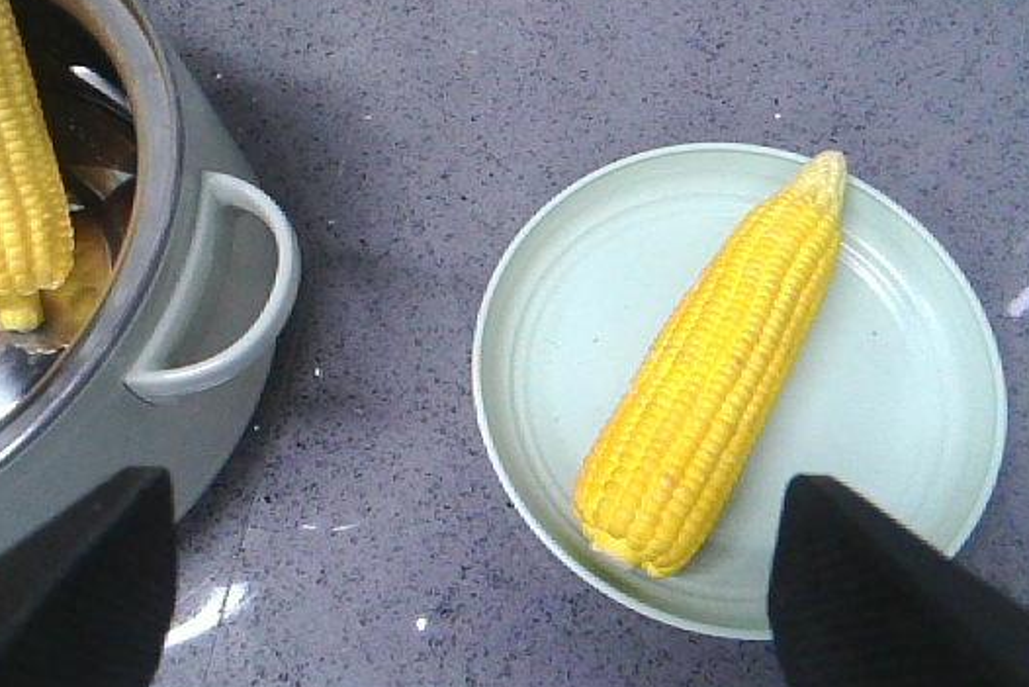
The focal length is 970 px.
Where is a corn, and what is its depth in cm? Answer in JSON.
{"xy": [664, 466], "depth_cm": 33.8}
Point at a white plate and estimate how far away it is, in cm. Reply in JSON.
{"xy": [889, 408], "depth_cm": 38.5}
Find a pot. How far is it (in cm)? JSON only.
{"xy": [151, 378], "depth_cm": 28.3}
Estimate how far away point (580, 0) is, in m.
0.489
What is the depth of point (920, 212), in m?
0.429
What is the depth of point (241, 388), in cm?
35.6
